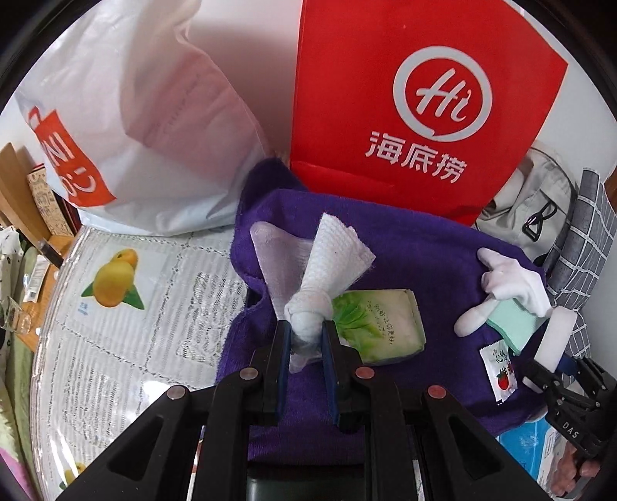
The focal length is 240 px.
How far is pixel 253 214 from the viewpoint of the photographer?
0.195m

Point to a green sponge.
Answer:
(517, 328)

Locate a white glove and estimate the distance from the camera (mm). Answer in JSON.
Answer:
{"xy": [508, 289], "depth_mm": 159}

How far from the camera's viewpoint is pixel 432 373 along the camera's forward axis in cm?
17.0

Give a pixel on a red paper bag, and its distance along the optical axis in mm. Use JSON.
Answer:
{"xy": [417, 103], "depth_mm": 133}

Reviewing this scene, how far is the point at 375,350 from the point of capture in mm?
154

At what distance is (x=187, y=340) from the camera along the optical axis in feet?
0.549

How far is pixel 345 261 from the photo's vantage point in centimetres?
13.6

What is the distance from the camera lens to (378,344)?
156 mm

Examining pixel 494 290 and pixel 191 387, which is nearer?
pixel 191 387

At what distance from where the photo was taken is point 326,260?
5.37 inches

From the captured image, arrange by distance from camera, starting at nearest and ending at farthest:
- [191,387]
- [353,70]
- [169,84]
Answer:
[169,84], [353,70], [191,387]

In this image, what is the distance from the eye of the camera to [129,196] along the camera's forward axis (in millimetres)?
130

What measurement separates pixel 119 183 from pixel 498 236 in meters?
0.405

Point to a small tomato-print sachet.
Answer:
(501, 370)

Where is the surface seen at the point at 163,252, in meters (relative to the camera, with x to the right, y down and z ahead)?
(-0.136, -0.015, 0.200)

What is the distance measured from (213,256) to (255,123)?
0.127 meters

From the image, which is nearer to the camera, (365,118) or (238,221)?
(365,118)

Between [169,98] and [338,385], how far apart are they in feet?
0.538

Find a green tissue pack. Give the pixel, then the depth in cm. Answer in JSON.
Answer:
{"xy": [380, 328], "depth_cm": 16.1}

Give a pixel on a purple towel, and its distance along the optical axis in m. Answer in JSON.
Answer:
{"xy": [405, 246], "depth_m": 0.227}

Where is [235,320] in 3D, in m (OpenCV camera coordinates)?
(-0.043, 0.033, 0.141)

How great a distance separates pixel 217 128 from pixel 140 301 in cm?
16.0
